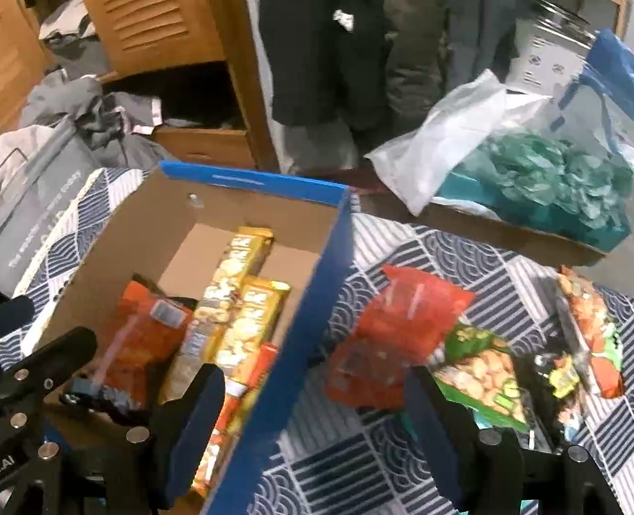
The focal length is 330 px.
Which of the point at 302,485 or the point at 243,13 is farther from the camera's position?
the point at 243,13

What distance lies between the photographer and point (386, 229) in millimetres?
363

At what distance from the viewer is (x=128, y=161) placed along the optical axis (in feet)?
2.559

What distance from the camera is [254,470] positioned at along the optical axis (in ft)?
0.687

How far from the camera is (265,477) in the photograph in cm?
23.8

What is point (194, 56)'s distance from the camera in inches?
23.40

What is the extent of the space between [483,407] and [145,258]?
1.215ft

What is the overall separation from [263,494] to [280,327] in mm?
165

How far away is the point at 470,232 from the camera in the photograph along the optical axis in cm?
48.7

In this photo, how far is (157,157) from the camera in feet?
2.816

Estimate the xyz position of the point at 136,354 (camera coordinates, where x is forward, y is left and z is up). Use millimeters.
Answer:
(257, 165, -85)

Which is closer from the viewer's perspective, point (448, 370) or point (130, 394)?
point (448, 370)

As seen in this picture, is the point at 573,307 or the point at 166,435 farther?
the point at 573,307

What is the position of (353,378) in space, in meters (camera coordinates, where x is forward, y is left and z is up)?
(0.248, -0.029, -0.096)

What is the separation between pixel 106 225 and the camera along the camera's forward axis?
0.942ft

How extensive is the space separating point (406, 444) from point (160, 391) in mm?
233

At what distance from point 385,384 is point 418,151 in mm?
335

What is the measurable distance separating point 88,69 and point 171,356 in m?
1.021

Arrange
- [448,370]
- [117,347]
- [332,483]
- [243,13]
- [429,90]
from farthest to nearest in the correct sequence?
[243,13], [429,90], [117,347], [332,483], [448,370]

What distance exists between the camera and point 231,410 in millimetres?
256

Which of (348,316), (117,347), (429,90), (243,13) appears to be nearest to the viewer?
(117,347)

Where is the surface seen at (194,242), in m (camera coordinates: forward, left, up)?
(0.402, 0.158, 0.021)

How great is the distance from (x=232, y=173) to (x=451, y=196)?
0.308 metres
